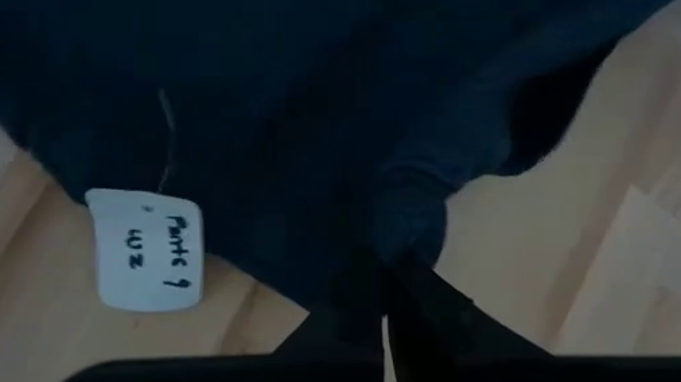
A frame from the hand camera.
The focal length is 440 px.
**Question:** Given that the navy cloth at (369, 73) won't move, must the white tag go left or right to reach it?
(1) left (2) right
**Answer:** 2

**Question:** For grasp planning: is the width of the white tag less than 2 cm?
(1) No (2) Yes
**Answer:** 1

**Question:** Taking the navy cloth at (369, 73) as the starting point, is the white tag up or down in the frame?
(1) down (2) up
**Answer:** 1

